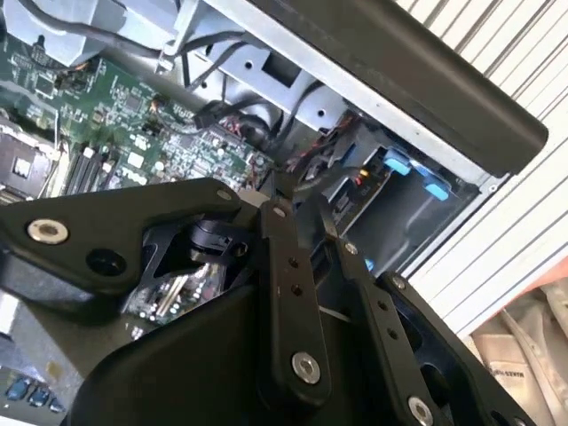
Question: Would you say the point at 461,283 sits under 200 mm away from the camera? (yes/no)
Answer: no

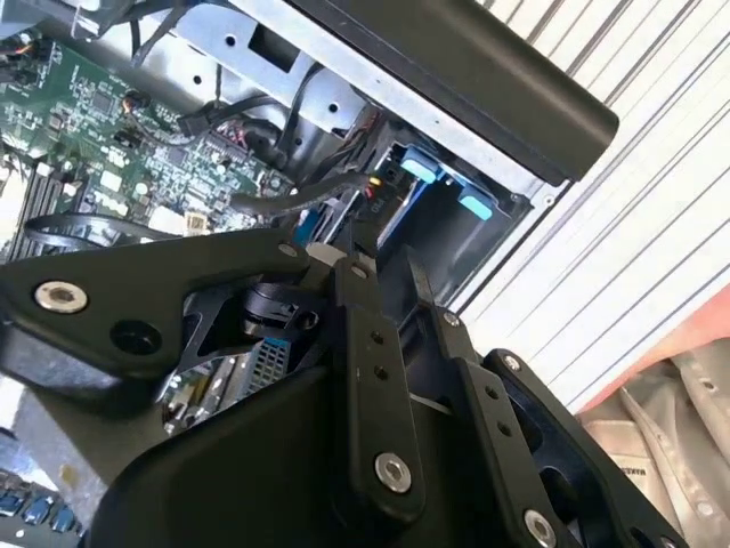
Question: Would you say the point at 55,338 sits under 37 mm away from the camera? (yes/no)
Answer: no

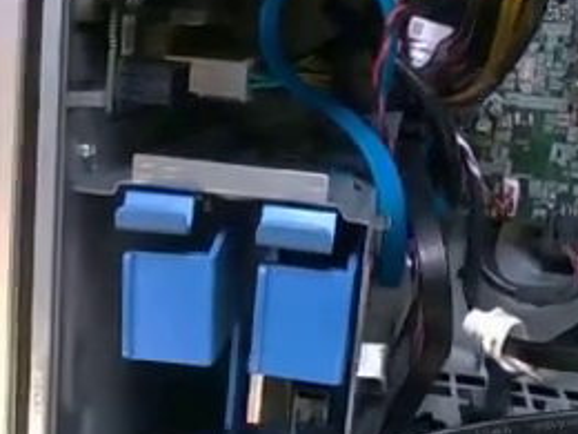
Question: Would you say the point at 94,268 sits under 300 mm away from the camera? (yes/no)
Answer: yes

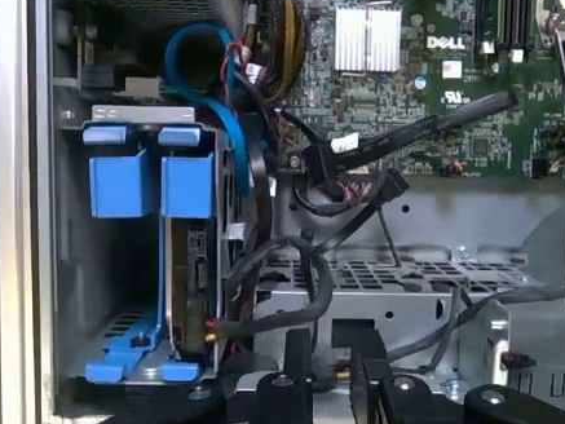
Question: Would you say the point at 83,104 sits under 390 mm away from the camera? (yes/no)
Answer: yes

